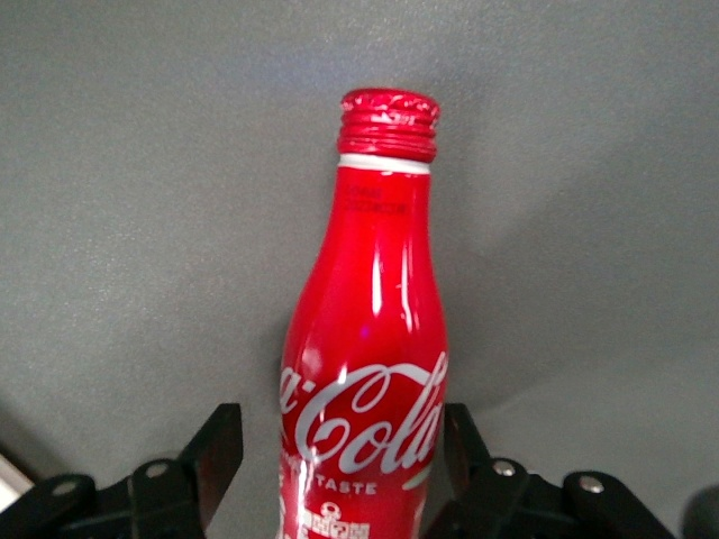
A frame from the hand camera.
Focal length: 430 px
**Question:** Estimate the true distance between the surface at (504, 93) and the surface at (37, 408).
Options: 20.8 centimetres | 11.5 centimetres
**Answer:** 20.8 centimetres

**Question:** Depth to the surface at (620, 240), please.
Options: 8.2 centimetres | 4.4 centimetres | 15.3 centimetres | 28.3 centimetres
**Answer:** 15.3 centimetres

**Question:** Tell me how far into the scene the surface at (517, 253) sits, measured from the camera.
Options: 15.4 centimetres | 7.9 centimetres
**Answer:** 15.4 centimetres

**Question:** What's the as-the-crow-flies distance from the surface at (517, 253) to the surface at (145, 330)?
Options: 3.6 centimetres | 27.3 centimetres | 7.0 centimetres | 13.9 centimetres
**Answer:** 13.9 centimetres

**Question:** What's the depth of the surface at (504, 93) in this frame?
Options: 26.4 centimetres | 4.2 centimetres | 14.3 centimetres | 7.7 centimetres
**Answer:** 14.3 centimetres

**Question:** Measure how far the surface at (618, 298) and the surface at (620, 240) are from each other. [cm]
**Answer:** 2.1 centimetres.

**Question:** Quick one: depth of the surface at (145, 330)?
Options: 16.0 centimetres | 23.4 centimetres
**Answer:** 16.0 centimetres

**Question:** What is the distance between the camera and the surface at (37, 408)?
Options: 40.7 centimetres | 16.6 centimetres | 63.7 centimetres | 26.0 centimetres
**Answer:** 16.6 centimetres

